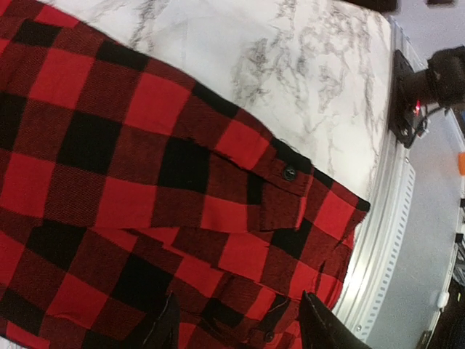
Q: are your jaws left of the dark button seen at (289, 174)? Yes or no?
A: Yes.
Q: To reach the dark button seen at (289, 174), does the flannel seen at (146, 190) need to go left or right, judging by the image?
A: Right.
